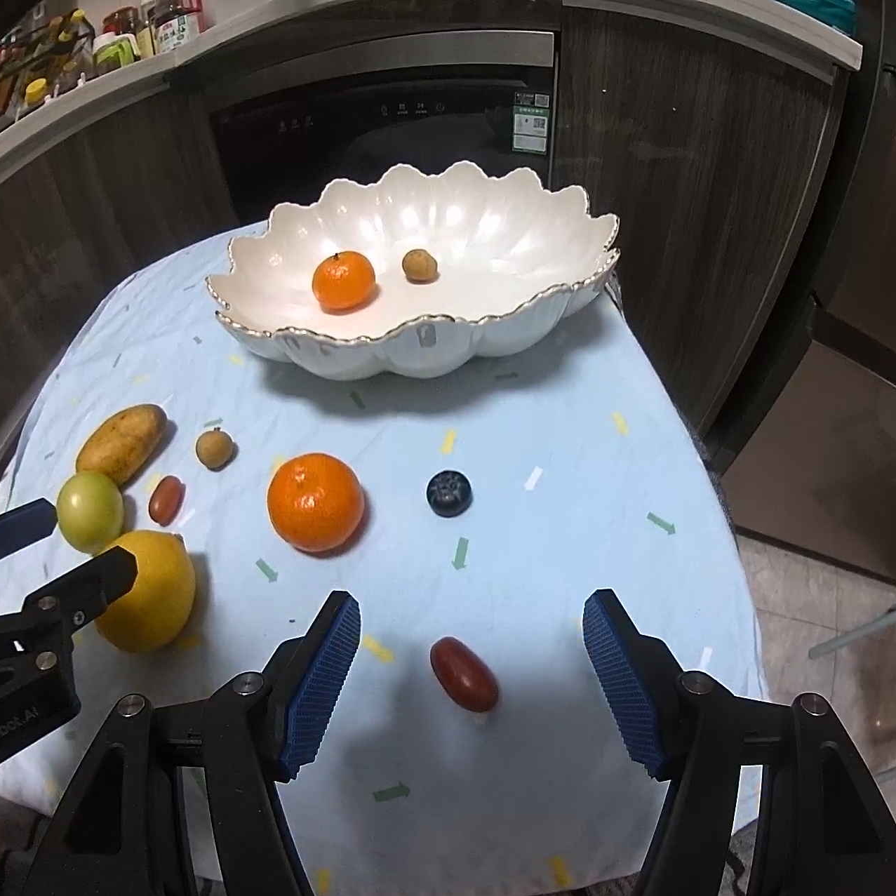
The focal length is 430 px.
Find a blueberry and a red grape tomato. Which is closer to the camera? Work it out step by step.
Blueberry: at (449, 494), depth ≈ 19.8 cm
Red grape tomato: at (465, 674), depth ≈ 15.1 cm
Comparison: 15.1 < 19.8
Closer to the camera: red grape tomato
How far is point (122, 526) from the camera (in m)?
0.19
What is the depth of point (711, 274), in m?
0.46
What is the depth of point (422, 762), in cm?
14.2
